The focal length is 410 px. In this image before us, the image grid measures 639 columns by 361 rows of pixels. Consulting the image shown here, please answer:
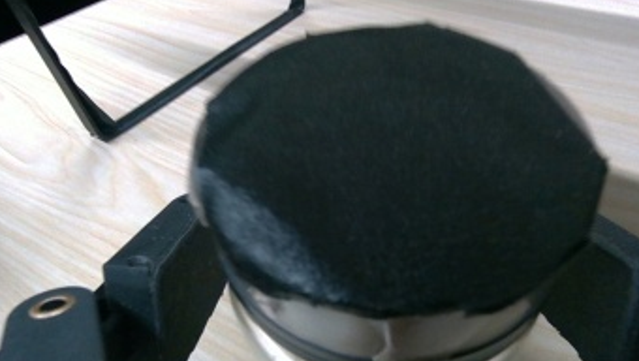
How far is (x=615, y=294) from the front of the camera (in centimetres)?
6.6

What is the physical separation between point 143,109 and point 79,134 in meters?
0.039

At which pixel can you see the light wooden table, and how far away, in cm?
[49, 149], 24.0 cm

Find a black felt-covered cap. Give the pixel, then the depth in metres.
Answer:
(395,158), 0.050 metres

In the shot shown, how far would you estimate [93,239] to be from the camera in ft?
0.620

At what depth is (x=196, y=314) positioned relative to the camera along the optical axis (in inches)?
3.10

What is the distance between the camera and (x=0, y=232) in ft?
0.650

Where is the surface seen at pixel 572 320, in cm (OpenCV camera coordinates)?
(5.0, 2.8, 7.8)

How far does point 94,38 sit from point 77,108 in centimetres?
15.2

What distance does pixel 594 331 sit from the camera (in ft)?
0.234

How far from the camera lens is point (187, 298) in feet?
0.246

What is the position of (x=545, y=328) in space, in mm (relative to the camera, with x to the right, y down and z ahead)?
(80, 52, 140)

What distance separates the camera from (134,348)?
67 mm

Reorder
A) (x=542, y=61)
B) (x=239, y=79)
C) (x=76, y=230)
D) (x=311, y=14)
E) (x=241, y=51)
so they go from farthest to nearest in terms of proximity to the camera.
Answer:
(x=311, y=14), (x=241, y=51), (x=542, y=61), (x=76, y=230), (x=239, y=79)

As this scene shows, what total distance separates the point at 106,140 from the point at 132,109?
1.24 inches

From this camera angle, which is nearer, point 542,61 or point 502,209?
point 502,209

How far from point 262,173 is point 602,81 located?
26.9 centimetres

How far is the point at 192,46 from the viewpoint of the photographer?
0.317 meters

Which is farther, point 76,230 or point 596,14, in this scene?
point 596,14
